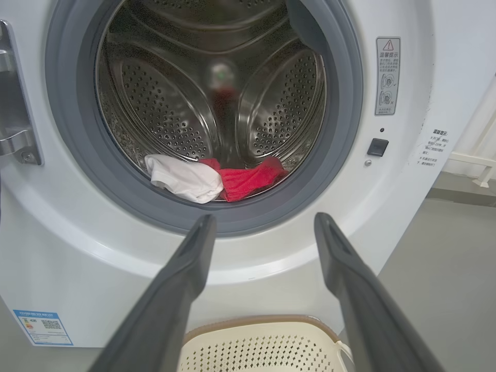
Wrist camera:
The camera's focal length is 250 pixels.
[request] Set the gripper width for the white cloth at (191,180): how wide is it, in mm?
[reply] 58 mm
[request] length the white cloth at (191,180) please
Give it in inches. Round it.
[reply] 5 in
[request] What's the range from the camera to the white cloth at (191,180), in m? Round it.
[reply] 0.41 m
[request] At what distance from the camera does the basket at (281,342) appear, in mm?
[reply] 503 mm
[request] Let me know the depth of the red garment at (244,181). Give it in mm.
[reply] 417 mm
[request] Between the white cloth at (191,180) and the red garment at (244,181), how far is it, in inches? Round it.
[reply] 3 in
